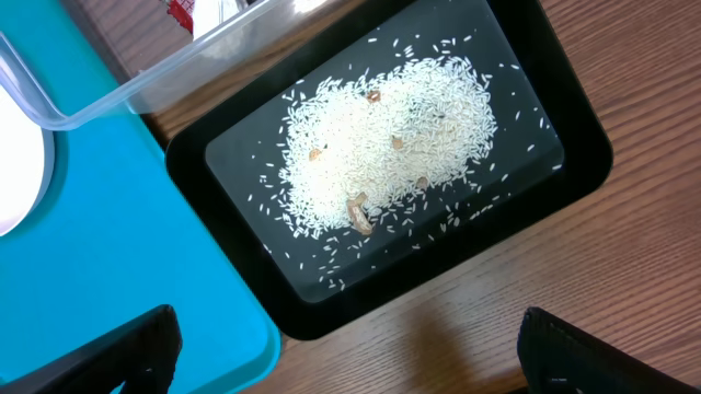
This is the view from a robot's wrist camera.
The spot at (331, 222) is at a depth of 298 mm.
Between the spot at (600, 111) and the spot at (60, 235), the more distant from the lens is the spot at (60, 235).
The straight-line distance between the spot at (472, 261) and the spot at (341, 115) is 164 mm.
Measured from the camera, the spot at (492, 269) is 302 mm away.
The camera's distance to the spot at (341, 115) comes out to 279 mm.
